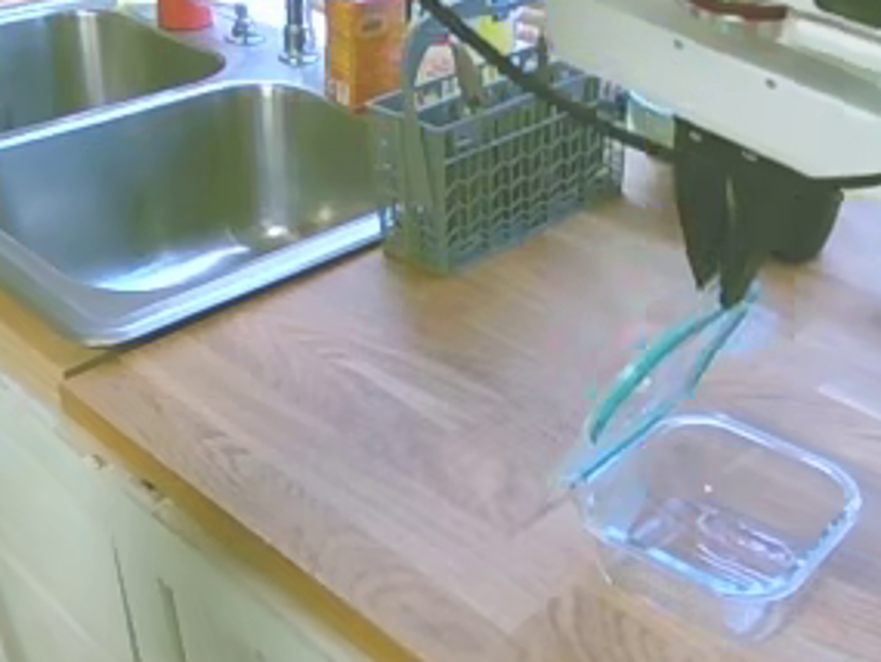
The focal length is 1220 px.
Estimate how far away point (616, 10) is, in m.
0.510
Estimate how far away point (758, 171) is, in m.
0.511
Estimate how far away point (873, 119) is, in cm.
44.8
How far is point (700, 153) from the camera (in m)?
0.529
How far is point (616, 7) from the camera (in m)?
0.509
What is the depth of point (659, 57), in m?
0.506
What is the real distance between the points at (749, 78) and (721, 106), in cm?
2.1
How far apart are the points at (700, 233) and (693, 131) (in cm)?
5.3
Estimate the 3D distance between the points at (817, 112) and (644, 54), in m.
0.084
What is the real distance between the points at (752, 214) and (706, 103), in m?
0.056
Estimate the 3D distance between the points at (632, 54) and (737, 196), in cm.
7.6
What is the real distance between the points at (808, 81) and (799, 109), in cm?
1.3
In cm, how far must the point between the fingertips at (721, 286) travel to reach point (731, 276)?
2.5
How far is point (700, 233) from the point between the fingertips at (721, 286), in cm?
3.7
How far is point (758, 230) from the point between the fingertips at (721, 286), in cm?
4.4
